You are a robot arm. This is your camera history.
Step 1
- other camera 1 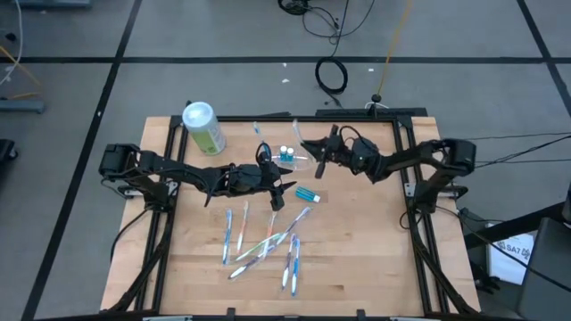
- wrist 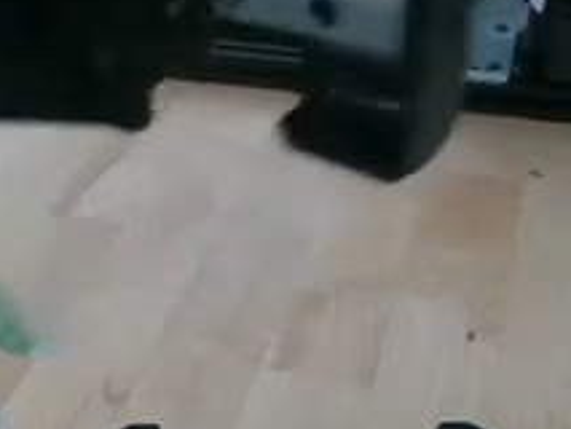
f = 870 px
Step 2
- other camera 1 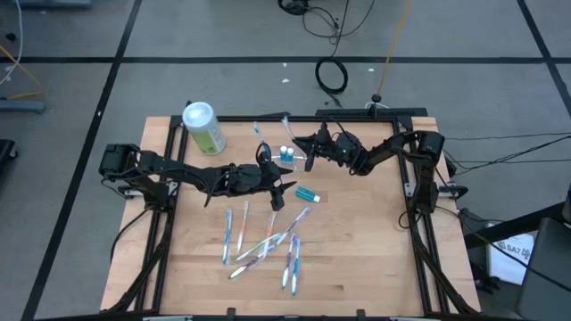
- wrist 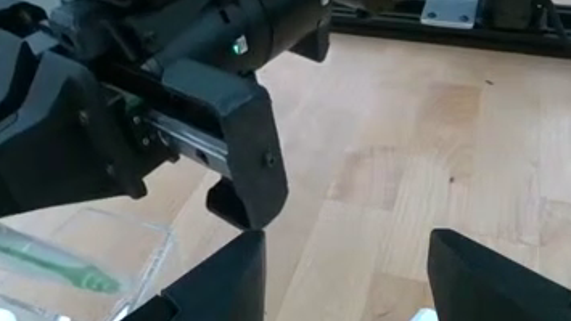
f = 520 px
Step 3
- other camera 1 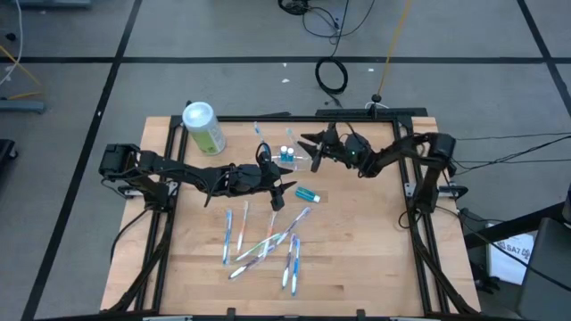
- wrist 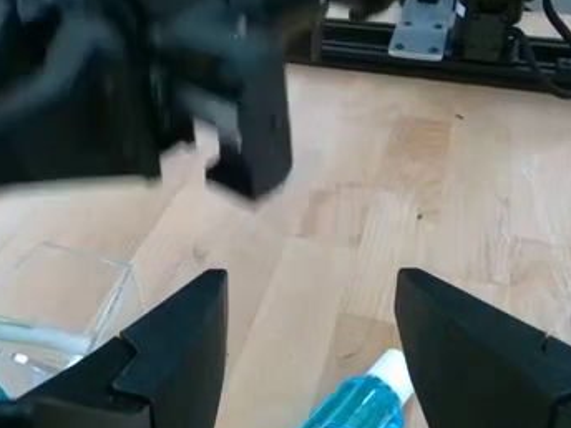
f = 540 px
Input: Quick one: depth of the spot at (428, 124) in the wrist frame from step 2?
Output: I'd estimate 41.0 cm.
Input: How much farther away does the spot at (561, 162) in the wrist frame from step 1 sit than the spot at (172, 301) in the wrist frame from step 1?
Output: 8.8 cm farther.
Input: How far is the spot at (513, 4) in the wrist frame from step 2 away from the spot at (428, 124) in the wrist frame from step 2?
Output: I'd say 15.8 cm.
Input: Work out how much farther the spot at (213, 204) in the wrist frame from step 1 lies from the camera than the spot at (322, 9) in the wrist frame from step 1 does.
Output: by 30.0 cm
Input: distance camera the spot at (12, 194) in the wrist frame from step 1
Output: It's about 46.0 cm away.
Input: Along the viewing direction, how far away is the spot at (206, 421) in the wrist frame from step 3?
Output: It's about 8.7 cm away.
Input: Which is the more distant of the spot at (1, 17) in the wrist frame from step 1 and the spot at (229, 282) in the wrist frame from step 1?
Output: The spot at (229, 282) in the wrist frame from step 1 is farther.
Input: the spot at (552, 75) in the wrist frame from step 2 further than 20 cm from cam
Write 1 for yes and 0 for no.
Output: 1
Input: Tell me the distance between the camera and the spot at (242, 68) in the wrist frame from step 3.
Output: Maybe 13.9 cm.
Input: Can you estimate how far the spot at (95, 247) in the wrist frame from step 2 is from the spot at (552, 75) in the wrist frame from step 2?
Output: It comes to 39.5 cm.
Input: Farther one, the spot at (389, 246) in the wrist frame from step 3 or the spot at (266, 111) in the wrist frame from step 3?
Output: The spot at (389, 246) in the wrist frame from step 3, I'd say.
